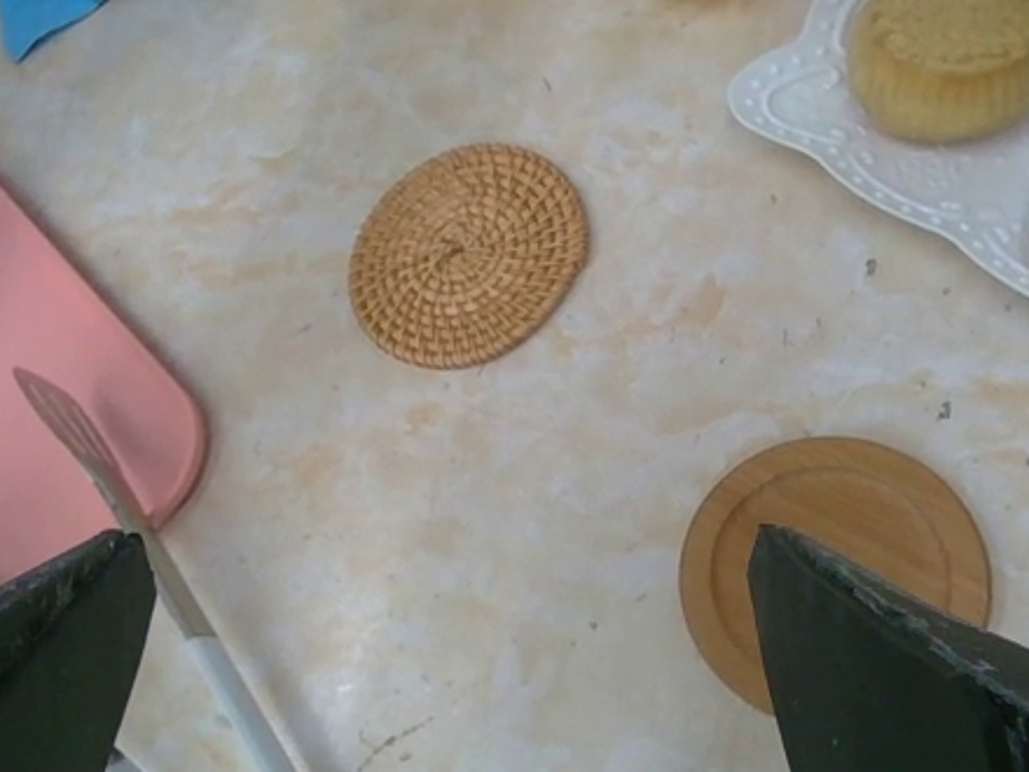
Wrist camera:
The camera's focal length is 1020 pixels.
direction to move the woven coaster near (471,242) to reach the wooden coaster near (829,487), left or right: right
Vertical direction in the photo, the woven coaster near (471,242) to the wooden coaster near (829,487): down.
